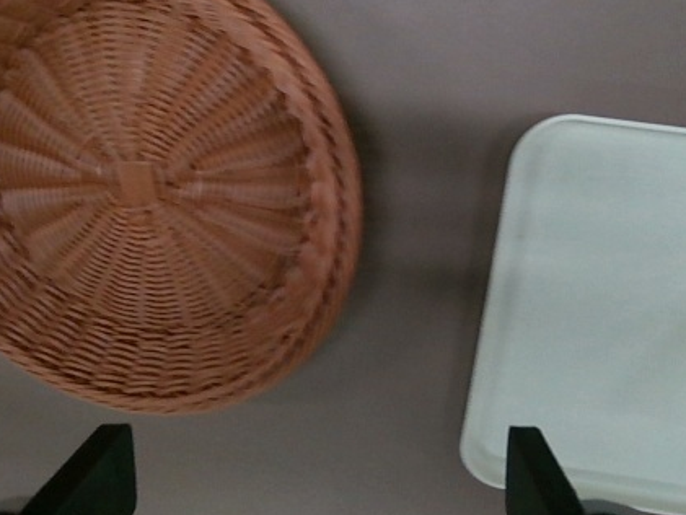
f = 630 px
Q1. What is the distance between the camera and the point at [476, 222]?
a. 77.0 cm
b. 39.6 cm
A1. b.

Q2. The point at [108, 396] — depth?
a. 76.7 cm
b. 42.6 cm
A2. b.

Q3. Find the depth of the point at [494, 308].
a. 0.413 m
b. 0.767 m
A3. a.

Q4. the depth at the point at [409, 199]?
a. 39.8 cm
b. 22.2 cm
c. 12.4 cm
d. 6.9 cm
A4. a.

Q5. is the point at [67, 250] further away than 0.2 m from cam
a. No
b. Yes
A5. b.

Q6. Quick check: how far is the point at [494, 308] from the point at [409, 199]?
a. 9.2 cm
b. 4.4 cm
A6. a.

